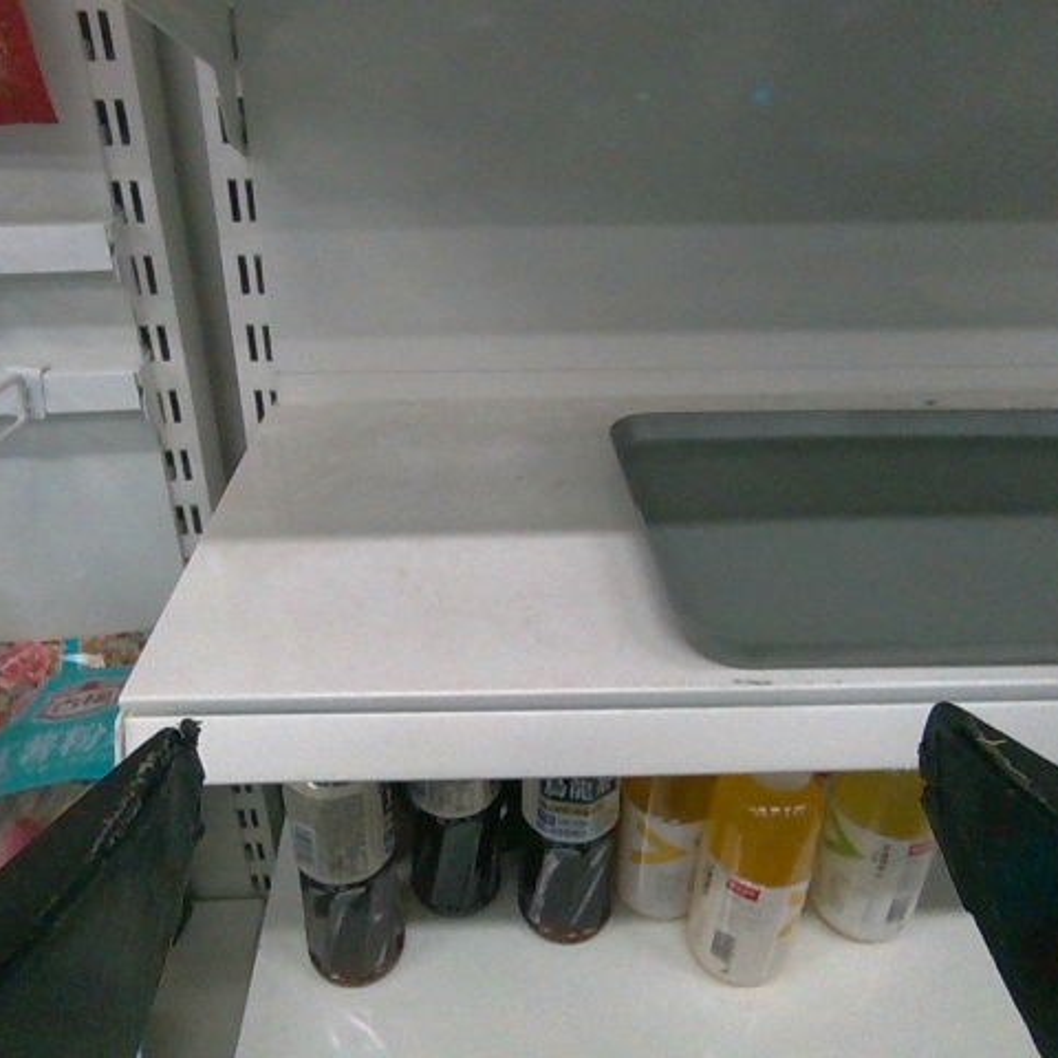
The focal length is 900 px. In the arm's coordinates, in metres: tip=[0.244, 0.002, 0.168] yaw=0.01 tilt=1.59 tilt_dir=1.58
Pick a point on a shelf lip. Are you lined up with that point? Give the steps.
Shelf lip: pixel (411, 737)
Where the gripper would land if lowered vertically: below the picture
Gap right in the picture ~ -0.034 m
Gap up in the picture ~ 0.201 m
Picture right, in the arm's axes = (cos(yaw), sin(yaw)) = (cos(0.01), sin(0.01)) = (1.000, 0.010)
Picture up, in the arm's axes = (-sin(yaw), cos(yaw)) = (-0.010, 1.000)
Move = gap right * picture right + gap up * picture up = -0.034 * (1.000, 0.010) + 0.201 * (-0.010, 1.000) = (-0.036, 0.201) m
Target = tip + move = (0.244, 0.002) + (-0.036, 0.201) = (0.208, 0.203) m
Distance to move = sqrt((-0.036)**2 + 0.201**2) = 0.204 m
Lined up (within 0.02 m)? 0.204 >= 0.02, so no
